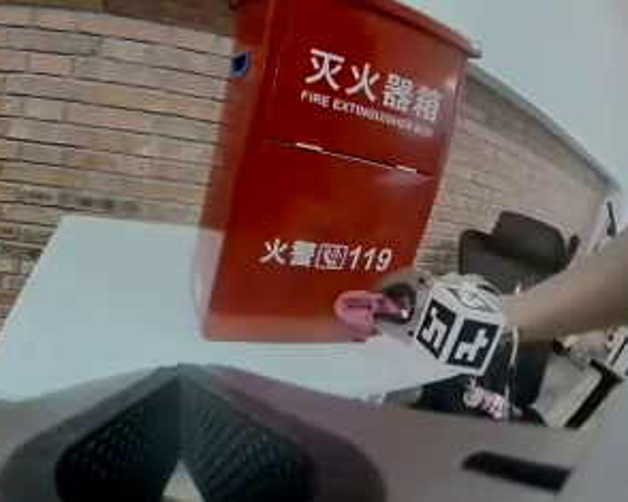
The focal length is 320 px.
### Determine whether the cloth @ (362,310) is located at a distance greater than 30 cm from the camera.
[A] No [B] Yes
[B] Yes

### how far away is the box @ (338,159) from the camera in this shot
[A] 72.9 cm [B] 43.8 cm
[B] 43.8 cm

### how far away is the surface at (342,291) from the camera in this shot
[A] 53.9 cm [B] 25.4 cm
[A] 53.9 cm

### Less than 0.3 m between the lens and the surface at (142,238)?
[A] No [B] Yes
[A] No

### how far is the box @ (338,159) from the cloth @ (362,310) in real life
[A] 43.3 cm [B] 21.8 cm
[B] 21.8 cm

